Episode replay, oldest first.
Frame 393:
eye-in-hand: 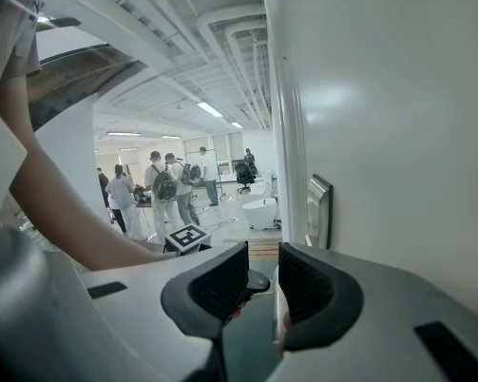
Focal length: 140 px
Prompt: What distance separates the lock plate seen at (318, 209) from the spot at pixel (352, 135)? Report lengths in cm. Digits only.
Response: 9.8

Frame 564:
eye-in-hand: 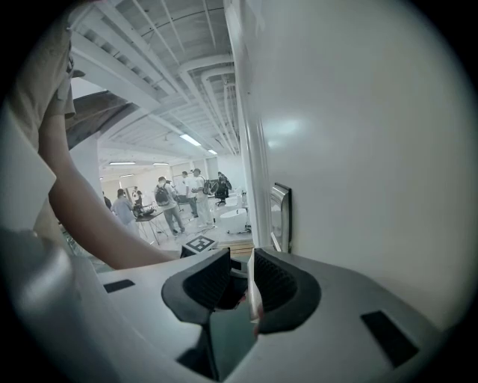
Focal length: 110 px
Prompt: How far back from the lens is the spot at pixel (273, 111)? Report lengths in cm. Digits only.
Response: 14.5

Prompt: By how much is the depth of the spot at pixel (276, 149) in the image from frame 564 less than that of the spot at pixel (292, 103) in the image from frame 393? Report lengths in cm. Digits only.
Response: 7.0

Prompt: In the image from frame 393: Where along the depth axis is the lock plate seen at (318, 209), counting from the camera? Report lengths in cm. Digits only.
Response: 15.2

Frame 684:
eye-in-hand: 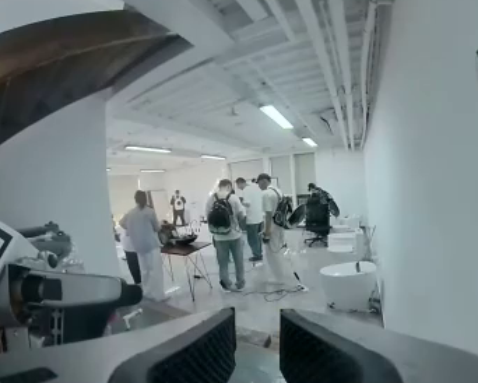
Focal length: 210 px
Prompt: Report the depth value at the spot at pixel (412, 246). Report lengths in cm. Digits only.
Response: 106.5

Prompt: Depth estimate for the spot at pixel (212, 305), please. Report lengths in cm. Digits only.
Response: 253.7

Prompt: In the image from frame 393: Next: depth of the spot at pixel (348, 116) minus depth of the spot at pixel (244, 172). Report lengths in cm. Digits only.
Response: -452.3

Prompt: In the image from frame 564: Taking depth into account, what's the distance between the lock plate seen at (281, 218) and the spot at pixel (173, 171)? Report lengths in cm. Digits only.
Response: 467.0

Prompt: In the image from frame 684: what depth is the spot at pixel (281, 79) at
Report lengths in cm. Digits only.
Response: 236.2

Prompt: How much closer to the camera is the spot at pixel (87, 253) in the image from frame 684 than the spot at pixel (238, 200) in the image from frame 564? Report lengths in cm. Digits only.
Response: 184.9

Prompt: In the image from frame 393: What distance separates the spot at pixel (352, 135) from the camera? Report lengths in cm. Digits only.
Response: 7.7

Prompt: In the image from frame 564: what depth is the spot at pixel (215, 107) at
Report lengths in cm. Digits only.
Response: 145.3

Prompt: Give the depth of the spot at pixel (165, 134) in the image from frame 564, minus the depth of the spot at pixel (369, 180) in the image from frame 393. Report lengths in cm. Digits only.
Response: 233.0

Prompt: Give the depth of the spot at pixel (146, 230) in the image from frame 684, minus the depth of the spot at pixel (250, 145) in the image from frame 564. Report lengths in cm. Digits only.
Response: 247.0

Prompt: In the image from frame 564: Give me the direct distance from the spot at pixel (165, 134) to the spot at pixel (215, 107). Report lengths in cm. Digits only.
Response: 185.4

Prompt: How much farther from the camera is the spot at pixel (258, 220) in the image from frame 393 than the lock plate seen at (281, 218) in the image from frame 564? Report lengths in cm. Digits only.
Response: 256.7

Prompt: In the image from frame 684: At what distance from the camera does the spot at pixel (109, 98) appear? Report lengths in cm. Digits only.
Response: 209.9

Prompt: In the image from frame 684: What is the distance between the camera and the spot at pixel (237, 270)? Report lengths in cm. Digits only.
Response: 301.6

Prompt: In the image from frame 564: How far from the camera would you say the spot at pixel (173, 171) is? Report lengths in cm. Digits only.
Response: 389.2

